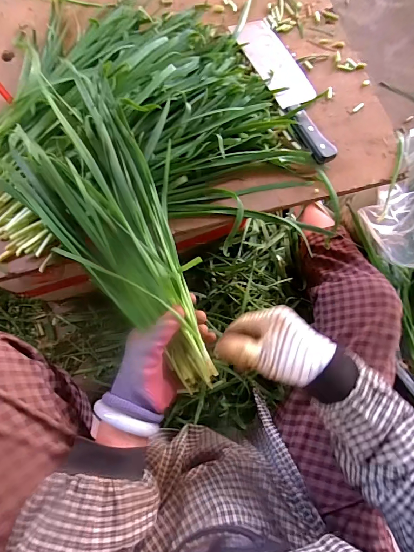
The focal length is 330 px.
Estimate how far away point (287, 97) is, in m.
0.48
